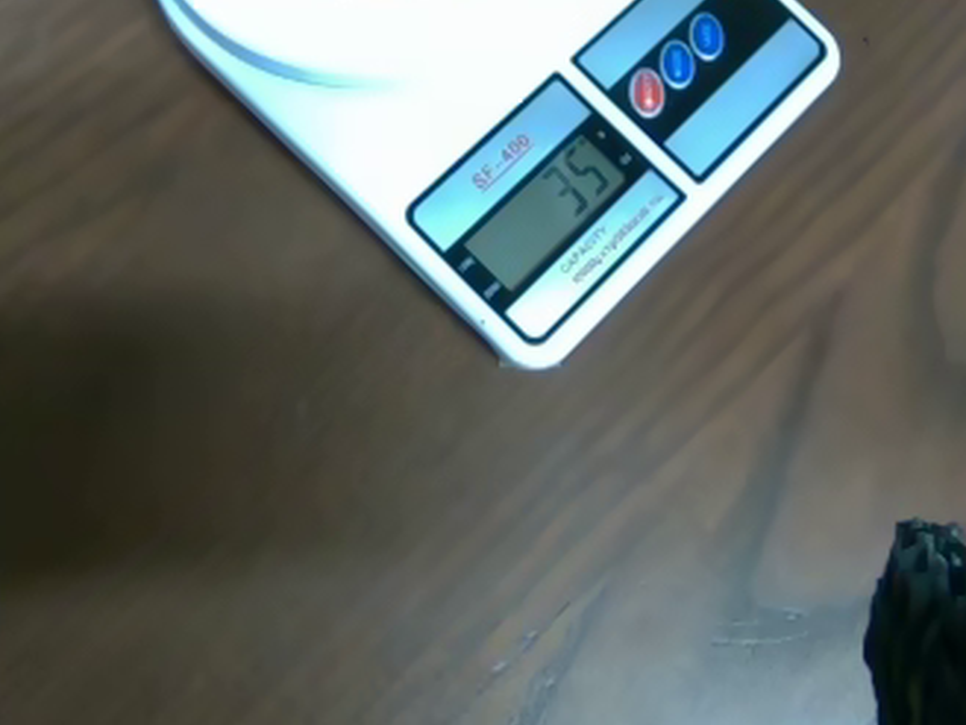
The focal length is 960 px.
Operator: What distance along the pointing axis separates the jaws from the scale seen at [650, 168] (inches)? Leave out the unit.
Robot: 7.9
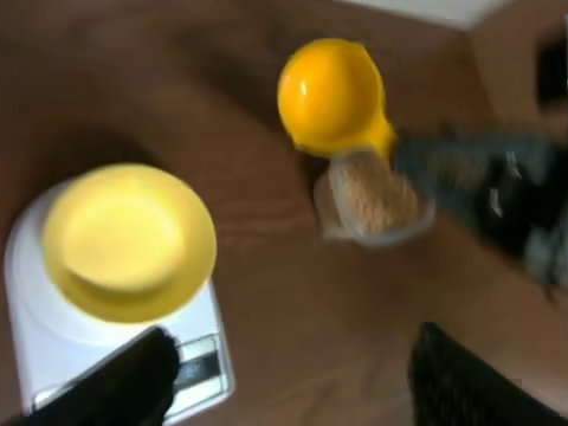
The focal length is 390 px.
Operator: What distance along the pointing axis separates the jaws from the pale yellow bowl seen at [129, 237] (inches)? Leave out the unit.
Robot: 7.9
